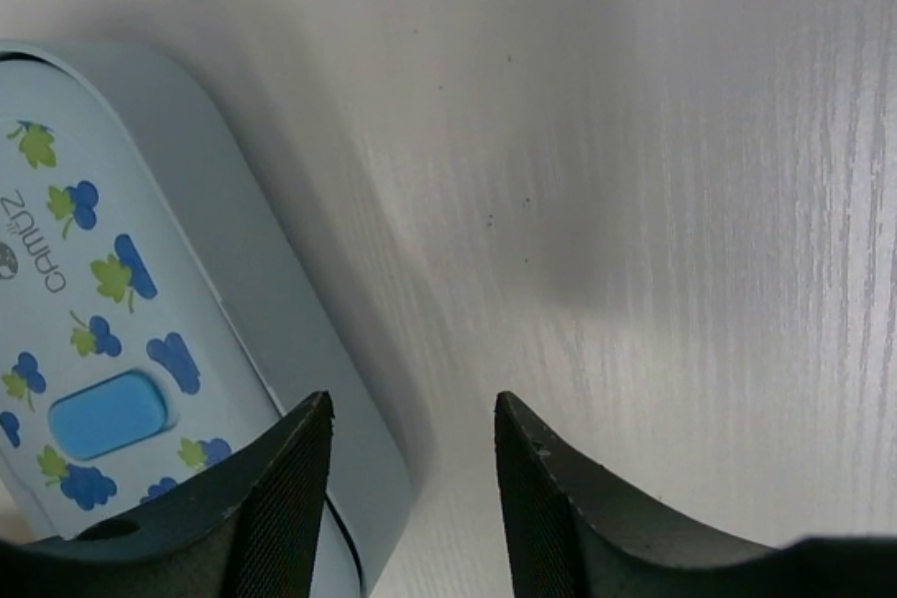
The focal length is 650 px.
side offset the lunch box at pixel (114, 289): Left 7.6 cm
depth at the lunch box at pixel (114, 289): 16.4 cm
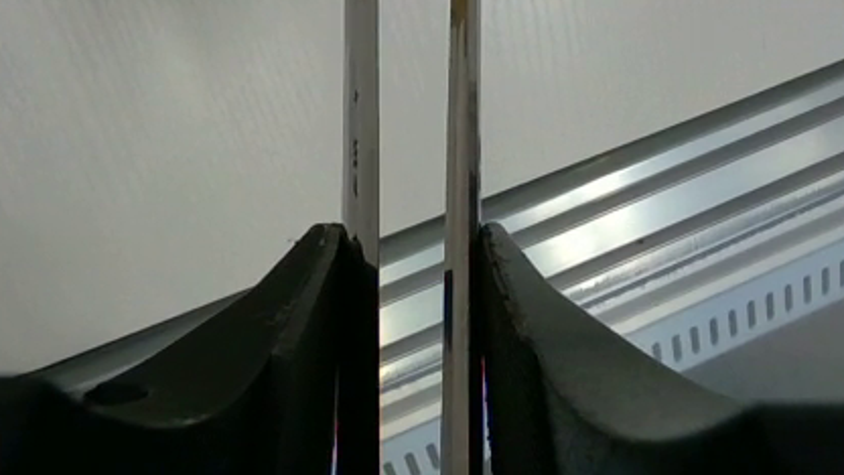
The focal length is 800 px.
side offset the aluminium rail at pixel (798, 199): Right 19.0 cm
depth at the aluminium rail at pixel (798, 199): 38.3 cm
